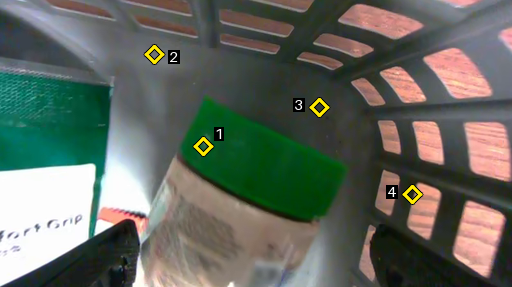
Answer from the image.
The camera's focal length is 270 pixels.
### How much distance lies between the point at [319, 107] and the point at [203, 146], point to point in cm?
7.8 cm

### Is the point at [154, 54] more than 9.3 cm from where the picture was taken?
yes

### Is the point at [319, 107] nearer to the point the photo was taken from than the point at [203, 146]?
no

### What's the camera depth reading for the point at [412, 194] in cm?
12.0 cm

